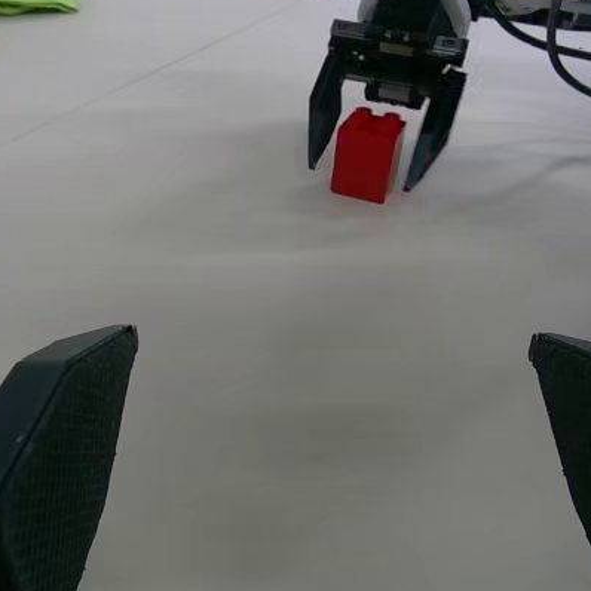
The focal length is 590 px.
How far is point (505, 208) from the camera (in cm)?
32.4
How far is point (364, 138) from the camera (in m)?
0.306
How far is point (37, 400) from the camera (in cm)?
6.9
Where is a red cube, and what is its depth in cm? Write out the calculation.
Position in the image: (366, 156)
Opposite edges: (358, 200), (374, 114)
Apparent span = √((374 − 358)² + (200 − 114)²) = 87 px
True span ≈ 4.8 cm
Depth = focal length × true span / apparent span = 590 × 4.8 / 87 = 32.6 cm
